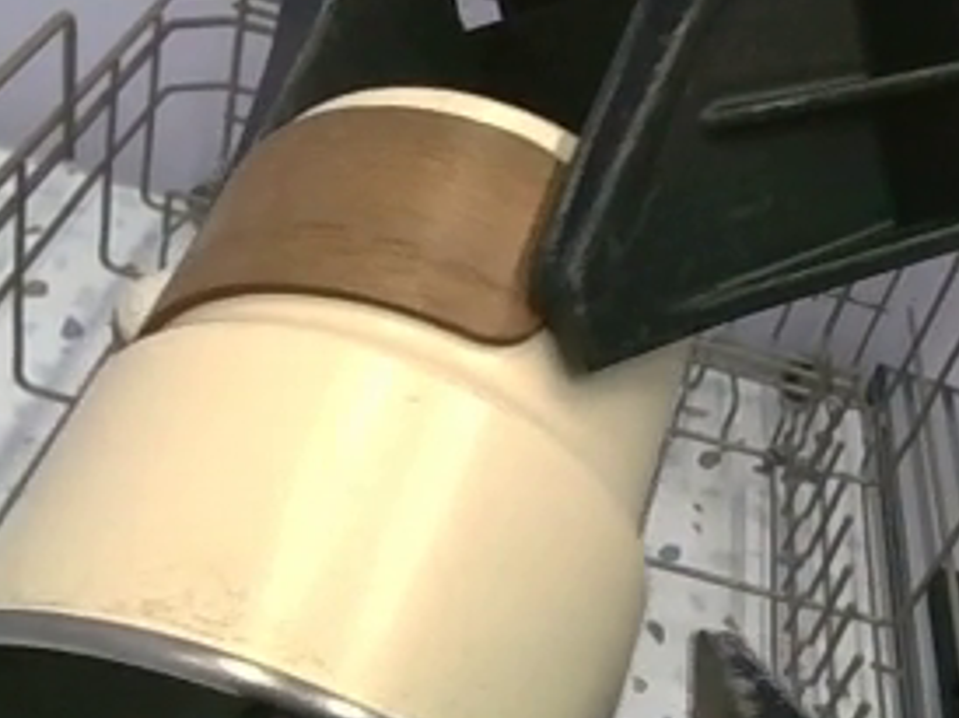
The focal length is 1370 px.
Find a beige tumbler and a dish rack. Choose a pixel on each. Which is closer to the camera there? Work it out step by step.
Beige tumbler: pixel (344, 502), depth ≈ 12.9 cm
Dish rack: pixel (855, 422), depth ≈ 89.4 cm
Compare the depths: 12.9 < 89.4
Answer: beige tumbler
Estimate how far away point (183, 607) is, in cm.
12.0
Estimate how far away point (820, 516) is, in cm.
80.4
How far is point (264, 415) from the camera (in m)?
0.13
